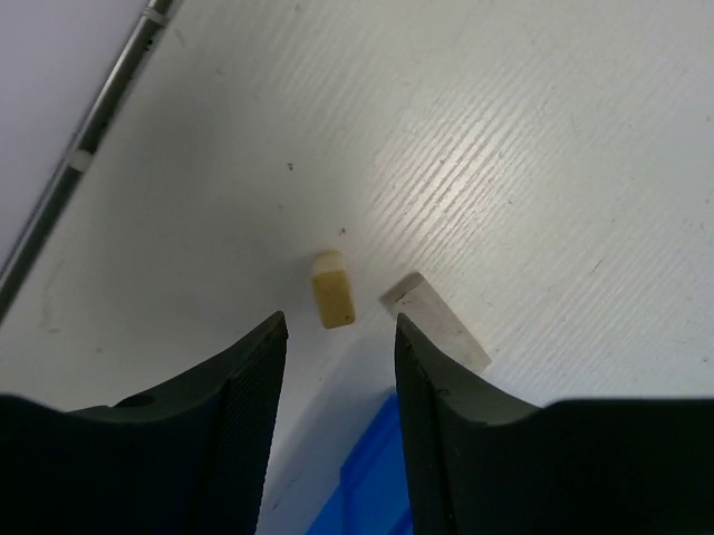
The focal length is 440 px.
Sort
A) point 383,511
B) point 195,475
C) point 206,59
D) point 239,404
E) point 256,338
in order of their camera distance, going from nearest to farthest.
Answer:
point 195,475 → point 239,404 → point 256,338 → point 383,511 → point 206,59

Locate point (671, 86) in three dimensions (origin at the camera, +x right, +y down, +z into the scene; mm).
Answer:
(133, -80, 183)

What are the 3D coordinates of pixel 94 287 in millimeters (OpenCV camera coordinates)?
(-116, 6, 191)

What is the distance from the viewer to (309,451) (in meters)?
0.220

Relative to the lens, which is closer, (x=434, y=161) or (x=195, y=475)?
(x=195, y=475)

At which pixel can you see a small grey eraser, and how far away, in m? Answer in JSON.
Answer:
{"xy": [436, 324], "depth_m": 0.193}

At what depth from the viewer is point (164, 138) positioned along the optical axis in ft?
0.578

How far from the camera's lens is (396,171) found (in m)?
0.186

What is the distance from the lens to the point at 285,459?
8.68 inches

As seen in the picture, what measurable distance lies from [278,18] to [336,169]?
0.202 ft

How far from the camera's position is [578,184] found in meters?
0.192

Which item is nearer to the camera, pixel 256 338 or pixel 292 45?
pixel 256 338

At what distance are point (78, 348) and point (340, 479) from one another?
14.1 centimetres

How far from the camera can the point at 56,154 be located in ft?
0.568

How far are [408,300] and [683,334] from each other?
5.68 inches

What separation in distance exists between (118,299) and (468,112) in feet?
0.563

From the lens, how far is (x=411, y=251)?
0.641 ft

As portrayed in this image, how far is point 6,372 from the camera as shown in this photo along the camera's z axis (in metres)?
0.199
